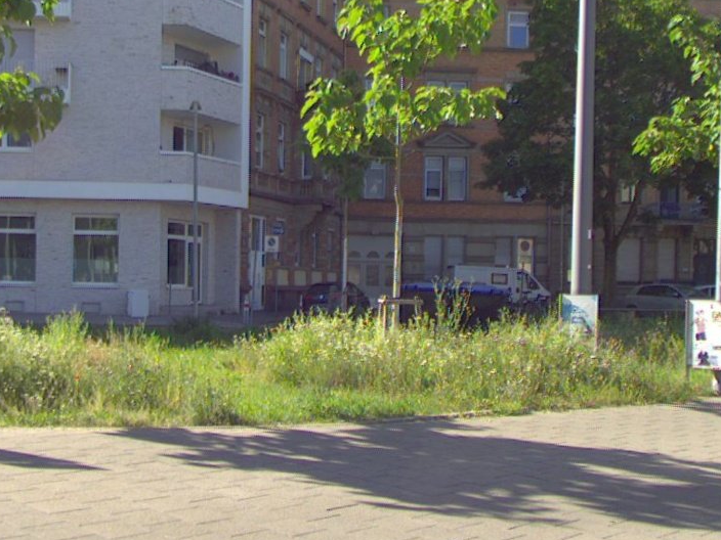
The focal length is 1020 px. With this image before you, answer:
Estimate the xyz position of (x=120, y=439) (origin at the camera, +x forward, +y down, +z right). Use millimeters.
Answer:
(7858, 1293, -1906)

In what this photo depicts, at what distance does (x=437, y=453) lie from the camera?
8.23m

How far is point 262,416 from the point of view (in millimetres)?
9455

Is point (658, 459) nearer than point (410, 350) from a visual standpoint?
Yes

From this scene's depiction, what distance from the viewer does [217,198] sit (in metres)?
35.3

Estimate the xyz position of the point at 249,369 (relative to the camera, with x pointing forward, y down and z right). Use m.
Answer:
(13.80, 1.31, -1.54)

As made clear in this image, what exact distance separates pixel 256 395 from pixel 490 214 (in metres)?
41.1

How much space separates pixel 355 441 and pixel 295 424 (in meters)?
0.85

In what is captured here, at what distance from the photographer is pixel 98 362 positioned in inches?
465

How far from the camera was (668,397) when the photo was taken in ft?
43.2

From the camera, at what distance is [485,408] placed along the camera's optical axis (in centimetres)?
1081

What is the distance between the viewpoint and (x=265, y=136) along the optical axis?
40.1 metres

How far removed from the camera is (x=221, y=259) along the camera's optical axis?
1479 inches

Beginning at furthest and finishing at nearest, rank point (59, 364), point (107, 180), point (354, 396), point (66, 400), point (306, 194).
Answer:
point (306, 194) > point (107, 180) > point (354, 396) > point (59, 364) > point (66, 400)

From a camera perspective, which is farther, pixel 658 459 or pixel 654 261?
pixel 654 261

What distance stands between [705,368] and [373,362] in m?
5.92

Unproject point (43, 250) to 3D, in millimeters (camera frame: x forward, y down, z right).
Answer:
(33279, -680, -10734)

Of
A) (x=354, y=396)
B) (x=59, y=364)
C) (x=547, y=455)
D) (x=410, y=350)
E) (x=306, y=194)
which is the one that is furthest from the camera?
(x=306, y=194)

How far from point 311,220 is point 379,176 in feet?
27.8

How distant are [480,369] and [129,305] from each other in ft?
77.8

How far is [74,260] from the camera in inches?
1327

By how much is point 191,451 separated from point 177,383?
2.71m

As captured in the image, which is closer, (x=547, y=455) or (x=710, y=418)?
(x=547, y=455)
